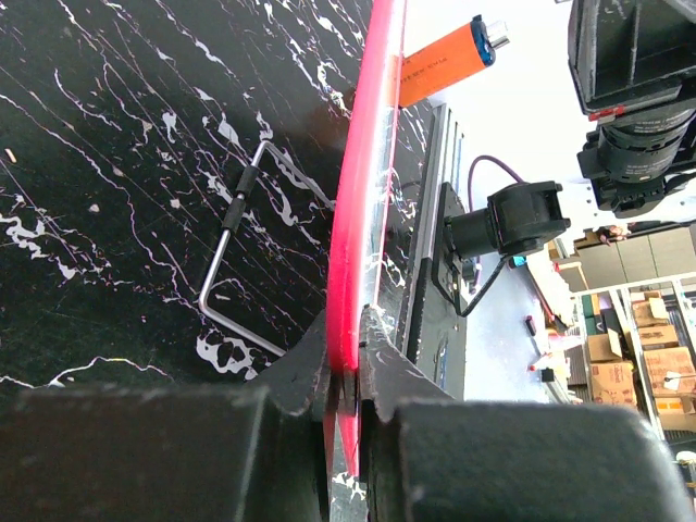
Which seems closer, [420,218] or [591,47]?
[591,47]

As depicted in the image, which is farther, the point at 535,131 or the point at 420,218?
the point at 535,131

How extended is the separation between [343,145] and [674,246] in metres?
4.424

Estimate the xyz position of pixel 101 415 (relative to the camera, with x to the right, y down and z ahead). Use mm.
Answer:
(-19, 12, 33)

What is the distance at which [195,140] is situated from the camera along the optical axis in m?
0.282

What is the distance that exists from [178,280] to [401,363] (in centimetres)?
18.7

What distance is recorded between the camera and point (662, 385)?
3.394 metres

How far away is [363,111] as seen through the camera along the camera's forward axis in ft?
0.319

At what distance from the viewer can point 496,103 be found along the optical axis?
773 mm

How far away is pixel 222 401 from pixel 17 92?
9.49 inches

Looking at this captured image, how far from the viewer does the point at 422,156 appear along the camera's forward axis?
62.3cm

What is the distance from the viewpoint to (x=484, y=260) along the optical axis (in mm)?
733

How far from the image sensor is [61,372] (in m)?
0.188

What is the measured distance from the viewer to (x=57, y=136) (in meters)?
0.211

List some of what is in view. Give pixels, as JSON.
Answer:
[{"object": "bent metal wire", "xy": [219, 252]}]

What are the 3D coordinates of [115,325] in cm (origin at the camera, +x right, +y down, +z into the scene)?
(-11.8, 3.1, 21.3)

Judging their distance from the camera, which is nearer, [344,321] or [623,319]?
[344,321]

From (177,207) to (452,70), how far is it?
0.395 m
